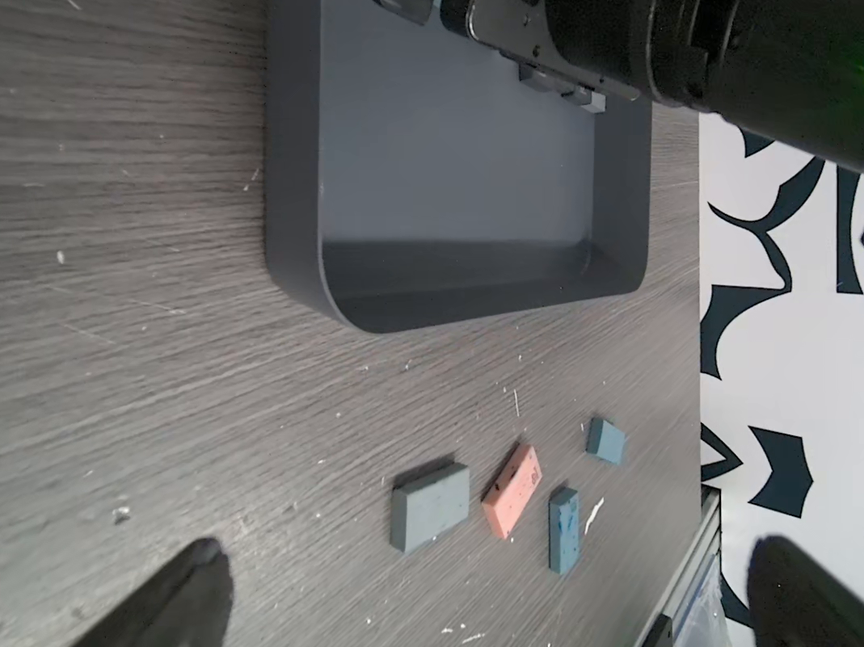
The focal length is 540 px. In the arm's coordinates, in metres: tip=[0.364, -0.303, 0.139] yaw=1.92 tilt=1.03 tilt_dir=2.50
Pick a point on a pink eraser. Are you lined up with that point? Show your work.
Pink eraser: at (510, 493)
Going straight down, the gripper lands at: (161, 446)
Offset right in the image ≈ 0.184 m
Offset up in the image ≈ -0.067 m
Image right, in the arm's axes = (cos(yaw), sin(yaw)) = (cos(1.92), sin(1.92)) = (-0.342, 0.940)
Image up, in the arm's axes = (-sin(yaw), cos(yaw)) = (-0.940, -0.342)
Move = offset right × image right + offset up × image up = 0.184 × (-0.342, 0.940) + (-0.067) × (-0.940, -0.342) = (0.000, 0.196) m
Goal = tip + move = (0.364, -0.303) + (0.000, 0.196) = (0.364, -0.107) m
Distance to move = √(0.000² + 0.196²) = 0.196 m
Lined up (within 0.02 m)? 0.196 ≥ 0.02, so no
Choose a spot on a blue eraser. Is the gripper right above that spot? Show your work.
Blue eraser: at (564, 534)
Going straight down, the gripper lands at: (161, 446)
Offset right in the image ≈ 0.253 m
Offset up in the image ≈ -0.114 m
Image right, in the arm's axes = (cos(yaw), sin(yaw)) = (cos(1.92), sin(1.92)) = (-0.342, 0.940)
Image up, in the arm's axes = (-sin(yaw), cos(yaw)) = (-0.940, -0.342)
Move = offset right × image right + offset up × image up = 0.253 × (-0.342, 0.940) + (-0.114) × (-0.940, -0.342) = (0.021, 0.277) m
Goal = tip + move = (0.364, -0.303) + (0.021, 0.277) = (0.385, -0.026) m
Distance to move = √(0.021² + 0.277²) = 0.278 m
Lined up (within 0.02 m)? 0.278 ≥ 0.02, so no
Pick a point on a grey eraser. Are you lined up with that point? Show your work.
Grey eraser: at (429, 503)
Going straight down, the gripper lands at: (161, 446)
Offset right in the image ≈ 0.115 m
Offset up in the image ≈ -0.050 m
Image right, in the arm's axes = (cos(yaw), sin(yaw)) = (cos(1.92), sin(1.92)) = (-0.342, 0.940)
Image up, in the arm's axes = (-sin(yaw), cos(yaw)) = (-0.940, -0.342)
Move = offset right × image right + offset up × image up = 0.115 × (-0.342, 0.940) + (-0.050) × (-0.940, -0.342) = (0.008, 0.125) m
Goal = tip + move = (0.364, -0.303) + (0.008, 0.125) = (0.372, -0.178) m
Distance to move = √(0.008² + 0.125²) = 0.125 m
Lined up (within 0.02 m)? 0.125 ≥ 0.02, so no
